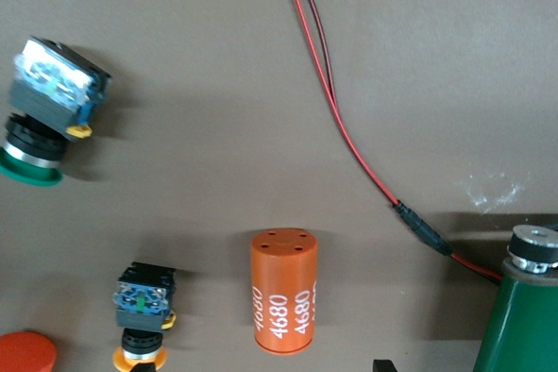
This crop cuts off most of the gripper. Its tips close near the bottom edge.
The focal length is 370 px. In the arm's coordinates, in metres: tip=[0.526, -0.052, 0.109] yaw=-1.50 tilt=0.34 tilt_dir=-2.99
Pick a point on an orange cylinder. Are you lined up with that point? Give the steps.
Orange cylinder: at (286, 294)
Where the gripper would land: (270, 278)
Gap right in the picture ≈ 0.010 m
Gap up in the picture ≈ -0.012 m
Picture right, in the arm's axes = (cos(yaw), sin(yaw)) = (cos(-1.50), sin(-1.50)) = (0.071, -0.997)
Picture up, in the arm's axes = (-sin(yaw), cos(yaw)) = (0.997, 0.071)
Move = gap right × picture right + gap up × picture up = 0.010 × (0.071, -0.997) + (-0.012) × (0.997, 0.071) = (-0.011, -0.011) m
New position = tip + move = (0.526, -0.052) + (-0.011, -0.011) = (0.515, -0.063) m
Length of the move = √((-0.011)² + (-0.011)²) = 0.016 m
Lined up (within 0.02 m)? 0.016 < 0.02, so yes
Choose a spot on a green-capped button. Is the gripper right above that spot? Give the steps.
Green-capped button: at (43, 113)
Where the gripper would land: (270, 278)
Gap right in the picture ≈ -0.123 m
Gap up in the picture ≈ 0.103 m
Picture right, in the arm's axes = (cos(yaw), sin(yaw)) = (cos(-1.50), sin(-1.50)) = (0.071, -0.997)
Picture up, in the arm's axes = (-sin(yaw), cos(yaw)) = (0.997, 0.071)
Move = gap right × picture right + gap up × picture up = -0.123 × (0.071, -0.997) + 0.103 × (0.997, 0.071) = (0.094, 0.130) m
New position = tip + move = (0.526, -0.052) + (0.094, 0.130) = (0.620, 0.078) m
Length of the move = √(0.094² + 0.130²) = 0.160 m
Lined up (within 0.02 m)? 0.160 ≥ 0.02, so no
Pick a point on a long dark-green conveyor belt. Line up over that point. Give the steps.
Long dark-green conveyor belt: at (533, 359)
Where the gripper would land: (270, 278)
Gap right in the picture ≈ 0.171 m
Gap up in the picture ≈ -0.053 m
Picture right, in the arm's axes = (cos(yaw), sin(yaw)) = (cos(-1.50), sin(-1.50)) = (0.071, -0.997)
Picture up, in the arm's axes = (-sin(yaw), cos(yaw)) = (0.997, 0.071)
Move = gap right × picture right + gap up × picture up = 0.171 × (0.071, -0.997) + (-0.053) × (0.997, 0.071) = (-0.041, -0.174) m
New position = tip + move = (0.526, -0.052) + (-0.041, -0.174) = (0.485, -0.226) m
Length of the move = √((-0.041)² + (-0.174)²) = 0.179 m
Lined up before moving (within 0.02 m)? 0.179 ≥ 0.02, so no
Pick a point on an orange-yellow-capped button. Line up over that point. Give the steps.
Orange-yellow-capped button: at (143, 312)
Where the gripper would land: (270, 278)
Gap right in the picture ≈ -0.091 m
Gap up in the picture ≈ -0.033 m
Picture right, in the arm's axes = (cos(yaw), sin(yaw)) = (cos(-1.50), sin(-1.50)) = (0.071, -0.997)
Picture up, in the arm's axes = (-sin(yaw), cos(yaw)) = (0.997, 0.071)
Move = gap right × picture right + gap up × picture up = -0.091 × (0.071, -0.997) + (-0.033) × (0.997, 0.071) = (-0.039, 0.088) m
New position = tip + move = (0.526, -0.052) + (-0.039, 0.088) = (0.487, 0.036) m
Length of the move = √((-0.039)² + 0.088²) = 0.096 m
Lined up before moving (within 0.02 m)? 0.096 ≥ 0.02, so no
